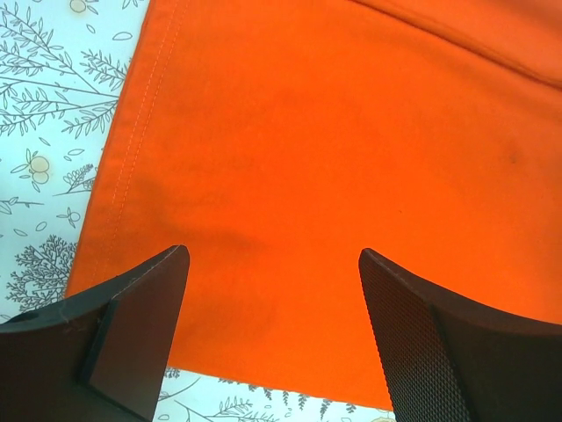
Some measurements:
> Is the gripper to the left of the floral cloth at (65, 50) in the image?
No
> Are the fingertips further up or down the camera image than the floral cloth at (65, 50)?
Down
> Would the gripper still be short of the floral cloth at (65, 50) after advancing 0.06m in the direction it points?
Yes
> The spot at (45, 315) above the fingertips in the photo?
No
